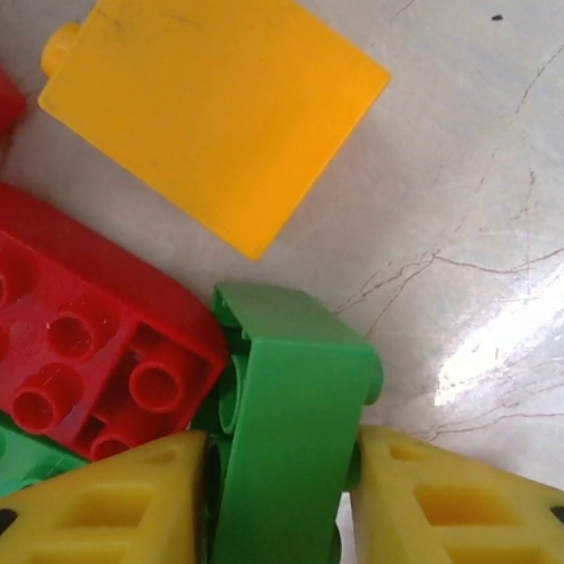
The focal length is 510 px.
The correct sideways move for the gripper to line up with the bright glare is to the right.
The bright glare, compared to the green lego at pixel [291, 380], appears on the right side in the image.
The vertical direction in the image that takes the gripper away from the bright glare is down.
